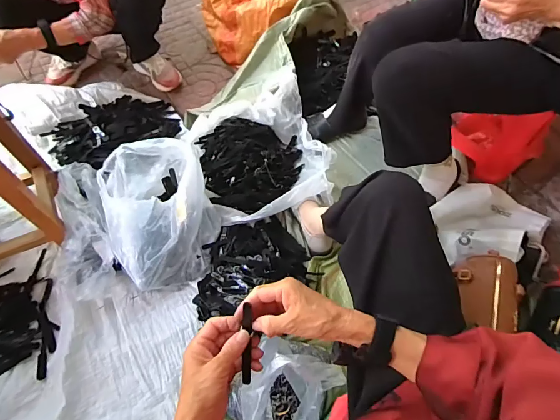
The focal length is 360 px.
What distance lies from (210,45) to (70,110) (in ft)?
1.737

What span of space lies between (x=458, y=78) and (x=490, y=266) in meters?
0.385

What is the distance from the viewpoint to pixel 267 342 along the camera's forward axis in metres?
0.704

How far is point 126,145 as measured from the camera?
909 mm

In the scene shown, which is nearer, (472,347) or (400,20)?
(472,347)

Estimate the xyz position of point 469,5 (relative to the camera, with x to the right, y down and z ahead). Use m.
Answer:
(0.387, -0.417, 0.743)

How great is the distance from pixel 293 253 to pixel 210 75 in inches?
29.81

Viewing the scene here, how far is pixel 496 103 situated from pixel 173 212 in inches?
29.28

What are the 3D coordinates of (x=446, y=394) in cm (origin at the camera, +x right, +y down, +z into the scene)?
(16.8, 18.6, 36.7)

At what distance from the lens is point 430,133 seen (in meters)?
0.800

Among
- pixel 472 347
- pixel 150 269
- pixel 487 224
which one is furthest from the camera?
pixel 487 224

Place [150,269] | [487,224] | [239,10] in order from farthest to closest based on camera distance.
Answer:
1. [239,10]
2. [487,224]
3. [150,269]

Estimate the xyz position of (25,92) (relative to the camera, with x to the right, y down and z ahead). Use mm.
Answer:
(-784, -363, 1101)

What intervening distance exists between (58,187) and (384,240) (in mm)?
812

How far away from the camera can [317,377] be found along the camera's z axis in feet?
1.992

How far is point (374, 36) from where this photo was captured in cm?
70.8

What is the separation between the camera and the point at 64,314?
0.814 m

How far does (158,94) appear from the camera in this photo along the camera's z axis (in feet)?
3.852

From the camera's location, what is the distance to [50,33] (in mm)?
908

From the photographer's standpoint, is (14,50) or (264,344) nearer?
(264,344)

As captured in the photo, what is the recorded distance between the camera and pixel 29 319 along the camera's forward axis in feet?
2.637

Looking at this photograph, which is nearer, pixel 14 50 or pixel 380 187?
pixel 380 187

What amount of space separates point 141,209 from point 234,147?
0.289 metres
